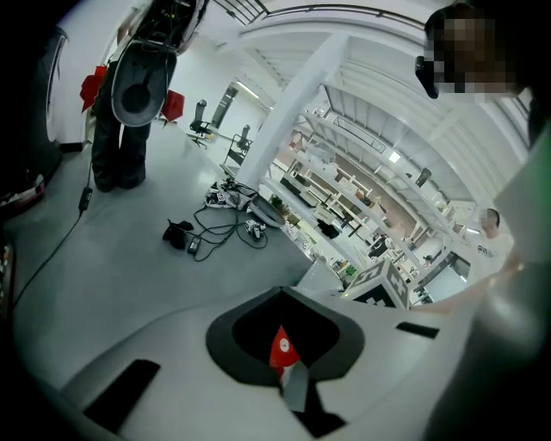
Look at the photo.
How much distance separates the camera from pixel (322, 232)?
116.7 cm
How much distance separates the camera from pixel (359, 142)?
88.6 cm
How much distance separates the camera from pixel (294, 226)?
192.6 cm
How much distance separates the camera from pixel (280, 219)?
142.7 cm
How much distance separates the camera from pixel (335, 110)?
133.6 cm
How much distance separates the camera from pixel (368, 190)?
492.1 cm
